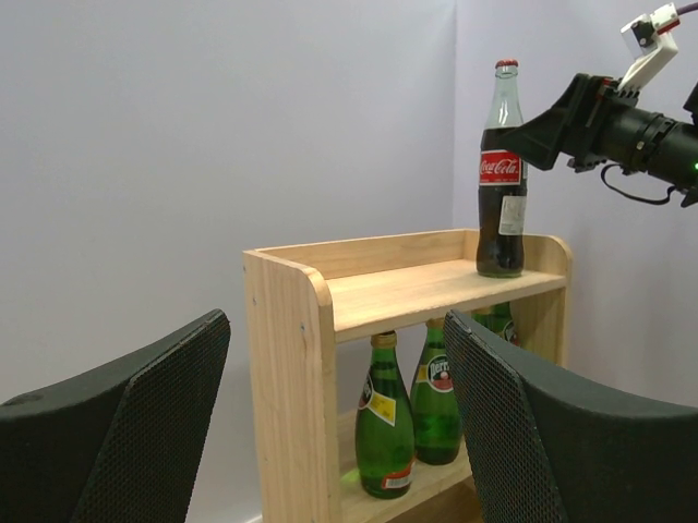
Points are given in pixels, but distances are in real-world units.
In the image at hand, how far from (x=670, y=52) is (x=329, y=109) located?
0.48 m

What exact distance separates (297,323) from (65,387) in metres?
0.34

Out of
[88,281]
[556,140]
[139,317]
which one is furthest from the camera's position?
[139,317]

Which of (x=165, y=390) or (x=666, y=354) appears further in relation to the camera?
(x=666, y=354)

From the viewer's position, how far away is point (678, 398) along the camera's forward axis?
657 mm

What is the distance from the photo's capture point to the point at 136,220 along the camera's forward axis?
0.58 metres

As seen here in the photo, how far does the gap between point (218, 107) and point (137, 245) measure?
9.08 inches

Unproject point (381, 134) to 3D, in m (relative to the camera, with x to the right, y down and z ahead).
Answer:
(0.055, -0.250, 0.805)

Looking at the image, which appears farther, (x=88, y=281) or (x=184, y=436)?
(x=88, y=281)

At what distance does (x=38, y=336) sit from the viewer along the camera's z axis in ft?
1.73

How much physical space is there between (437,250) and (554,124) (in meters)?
0.29

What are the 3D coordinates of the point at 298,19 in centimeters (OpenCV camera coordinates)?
(-8.6, -39.7, 67.8)

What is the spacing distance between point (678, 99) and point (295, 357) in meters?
0.66

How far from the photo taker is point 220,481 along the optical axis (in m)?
0.70

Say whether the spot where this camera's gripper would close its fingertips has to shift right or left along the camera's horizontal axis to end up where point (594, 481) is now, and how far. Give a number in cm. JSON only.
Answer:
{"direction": "right", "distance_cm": 4.1}

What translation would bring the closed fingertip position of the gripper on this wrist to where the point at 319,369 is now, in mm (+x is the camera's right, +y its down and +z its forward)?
(-24, 76, 242)

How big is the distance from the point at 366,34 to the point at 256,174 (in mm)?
335

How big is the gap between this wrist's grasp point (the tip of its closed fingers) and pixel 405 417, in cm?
35.2

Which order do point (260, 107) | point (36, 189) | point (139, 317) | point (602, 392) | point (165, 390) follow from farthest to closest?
point (260, 107) → point (139, 317) → point (36, 189) → point (165, 390) → point (602, 392)

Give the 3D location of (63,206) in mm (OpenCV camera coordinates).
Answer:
(-359, -75, 526)

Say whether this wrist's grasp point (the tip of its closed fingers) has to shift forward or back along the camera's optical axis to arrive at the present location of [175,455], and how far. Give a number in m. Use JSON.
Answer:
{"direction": "back", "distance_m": 0.043}

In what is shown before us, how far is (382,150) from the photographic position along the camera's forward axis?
81.0 cm

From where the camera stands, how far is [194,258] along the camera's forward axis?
2.063 feet

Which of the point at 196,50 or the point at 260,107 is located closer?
the point at 196,50

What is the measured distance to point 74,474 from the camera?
6.9cm

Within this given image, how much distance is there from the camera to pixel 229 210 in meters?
0.65

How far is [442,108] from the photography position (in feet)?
2.93
